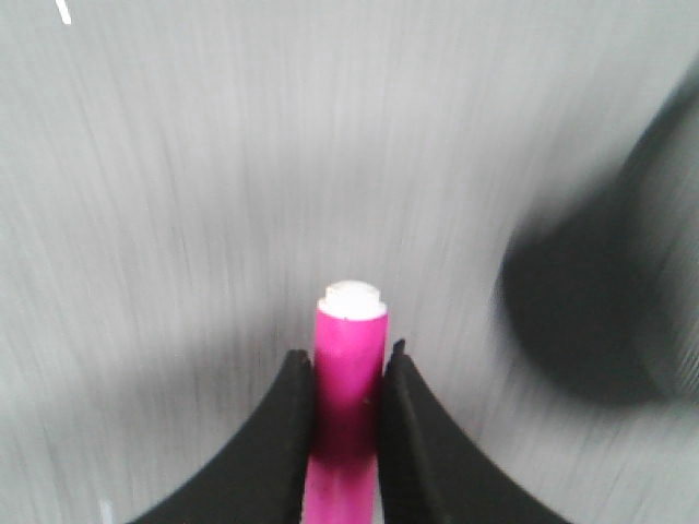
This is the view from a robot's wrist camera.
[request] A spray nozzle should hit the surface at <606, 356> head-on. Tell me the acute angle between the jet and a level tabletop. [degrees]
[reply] 7°
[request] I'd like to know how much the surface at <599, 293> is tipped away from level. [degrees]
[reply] 83°
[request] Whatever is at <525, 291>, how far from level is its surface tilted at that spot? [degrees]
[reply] 78°
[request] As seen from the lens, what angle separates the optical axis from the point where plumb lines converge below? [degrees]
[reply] 14°
